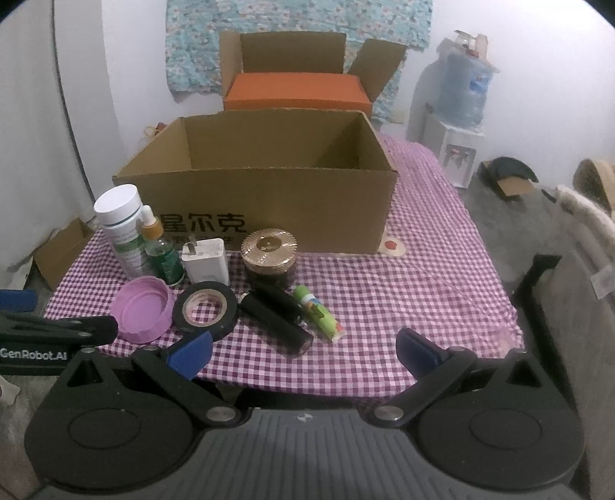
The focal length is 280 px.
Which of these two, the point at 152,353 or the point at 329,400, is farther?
the point at 329,400

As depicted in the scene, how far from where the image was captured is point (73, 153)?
0.890 m

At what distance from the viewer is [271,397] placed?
22.4cm

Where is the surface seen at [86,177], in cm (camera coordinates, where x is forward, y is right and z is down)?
(99.1, -100.8, -39.2)

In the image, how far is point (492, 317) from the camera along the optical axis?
264 millimetres

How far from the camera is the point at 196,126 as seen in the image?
0.412 meters

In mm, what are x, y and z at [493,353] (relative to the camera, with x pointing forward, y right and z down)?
(233, 189, 91)

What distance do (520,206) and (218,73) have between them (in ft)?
6.112

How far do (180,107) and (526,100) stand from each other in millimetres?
2059

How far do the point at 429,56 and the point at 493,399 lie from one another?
1.640 m

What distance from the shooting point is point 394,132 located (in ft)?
4.730

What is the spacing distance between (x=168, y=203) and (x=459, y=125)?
1.424 m

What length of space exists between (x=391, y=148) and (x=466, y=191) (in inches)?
44.22

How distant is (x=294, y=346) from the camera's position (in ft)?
0.765

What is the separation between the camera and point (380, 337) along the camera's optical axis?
0.838 ft

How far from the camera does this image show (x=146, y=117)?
1.027 metres

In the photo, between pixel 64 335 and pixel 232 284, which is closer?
pixel 64 335

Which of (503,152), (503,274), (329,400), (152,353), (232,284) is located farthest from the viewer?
(503,152)

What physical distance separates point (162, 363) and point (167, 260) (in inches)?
8.66

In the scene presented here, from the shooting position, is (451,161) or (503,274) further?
(451,161)

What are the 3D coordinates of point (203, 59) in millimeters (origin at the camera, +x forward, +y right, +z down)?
(1133, -526, -1043)

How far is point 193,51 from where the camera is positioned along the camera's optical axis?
109.4cm

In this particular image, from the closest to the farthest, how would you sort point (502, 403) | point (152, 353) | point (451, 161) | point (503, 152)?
point (502, 403) → point (152, 353) → point (451, 161) → point (503, 152)
